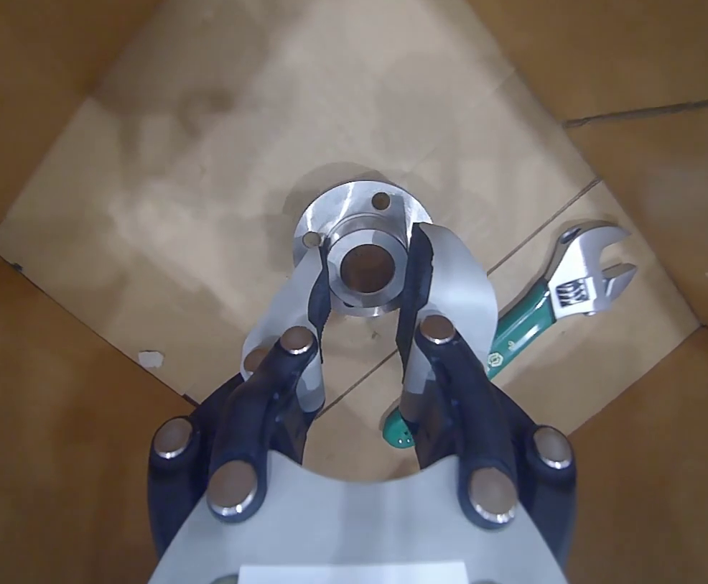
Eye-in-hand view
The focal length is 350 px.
| foreground pick, the round steel flange at [347, 205] vs the spot at [588, 61] | spot at [588, 61] |
| the green-handled wrench at [554, 302] depth (from camera) (mm) | 160 |
| the spot at [314, 126]/the spot at [665, 299] closer to camera | spot at [314, 126] |
| farther one between the spot at [425, 35] and the spot at [124, 415] | spot at [124, 415] |
